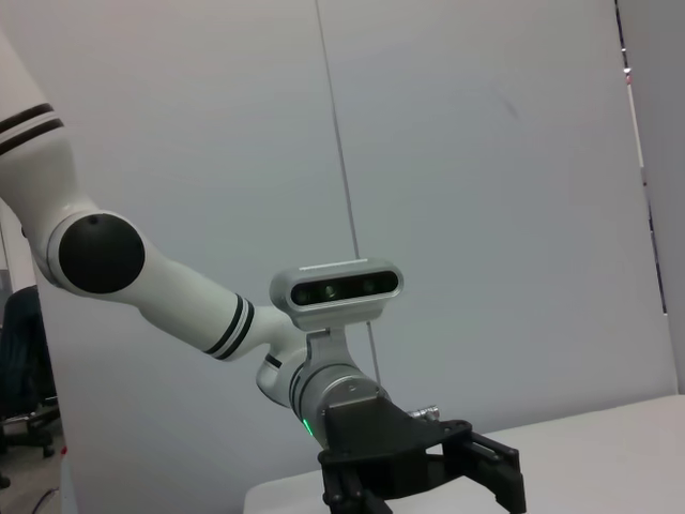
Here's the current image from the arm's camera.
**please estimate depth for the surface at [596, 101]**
Around 87.8 cm.

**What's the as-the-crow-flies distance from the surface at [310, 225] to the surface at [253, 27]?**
Around 26.3 cm.

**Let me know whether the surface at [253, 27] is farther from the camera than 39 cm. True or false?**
True.

